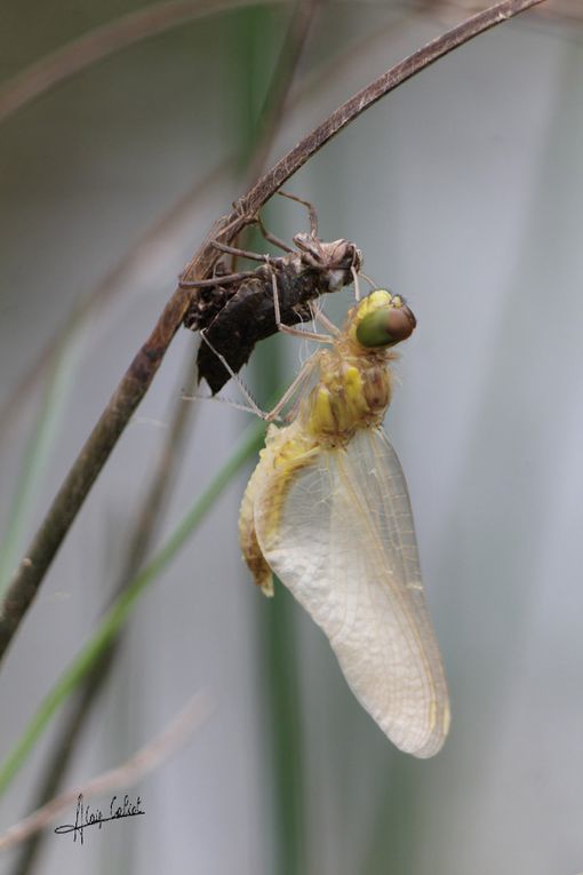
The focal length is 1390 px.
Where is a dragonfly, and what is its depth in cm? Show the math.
Location: (352, 525)
Opposite edges: (321, 312), (400, 748)
Apparent span = sqrt((400 - 321)^2 + (748 - 312)^2) = 443 px
Actual span: about 3.6 cm
Depth = focal length * actual span / apparent span = 1390 * 3.6 / 443 = 11.3 cm
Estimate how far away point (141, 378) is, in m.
0.087
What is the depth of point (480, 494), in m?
0.151
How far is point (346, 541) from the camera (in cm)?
11.4
